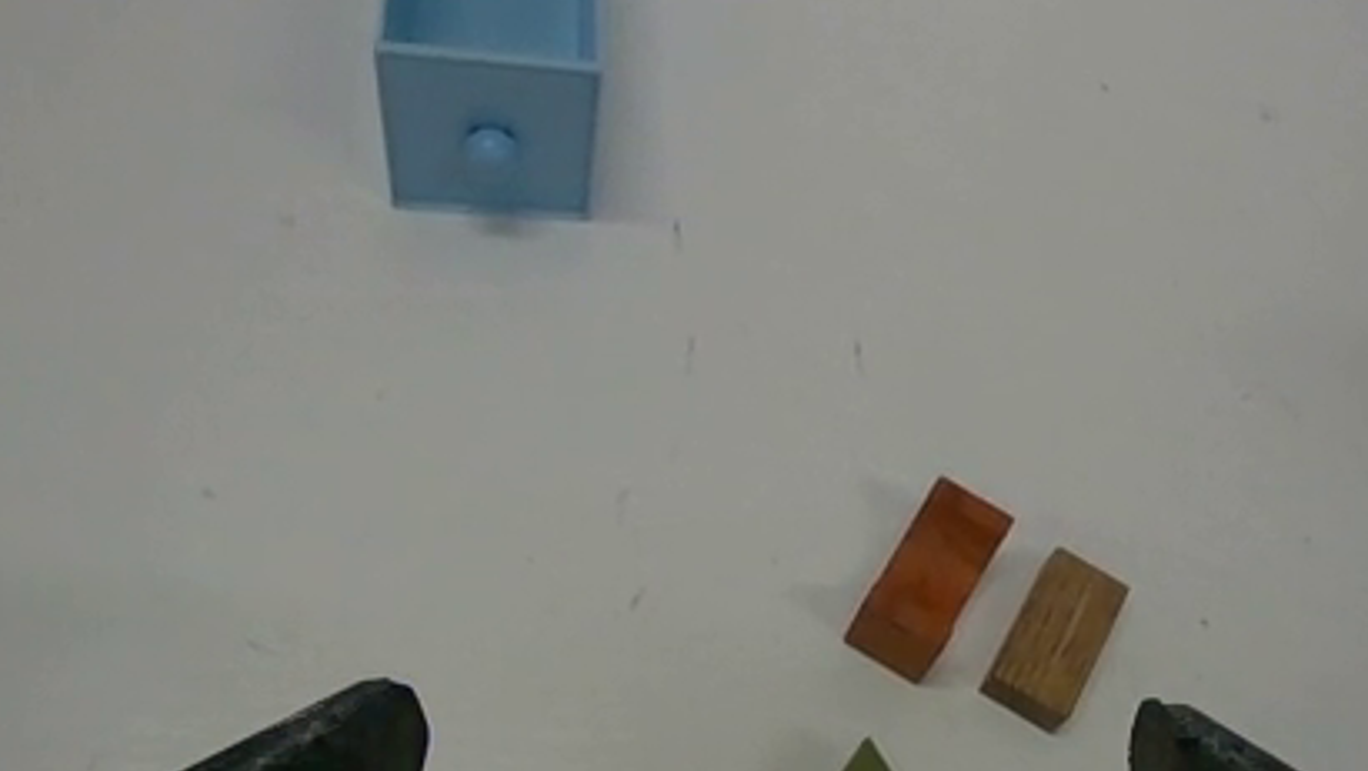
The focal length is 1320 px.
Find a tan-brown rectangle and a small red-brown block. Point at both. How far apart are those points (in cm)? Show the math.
Tan-brown rectangle: pixel (1062, 629), depth ≈ 44.7 cm
Small red-brown block: pixel (942, 555), depth ≈ 44.8 cm
Difference across the image ≈ 4.8 cm
Depth difference = 44.8 - 44.7 = 0.1 cm
Total distance = √(difference across the image² + depth difference²) = √(4.8² + 0.1²) = 4.8 cm
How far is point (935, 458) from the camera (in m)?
0.485
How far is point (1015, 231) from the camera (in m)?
0.544
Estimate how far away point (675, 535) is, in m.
0.448
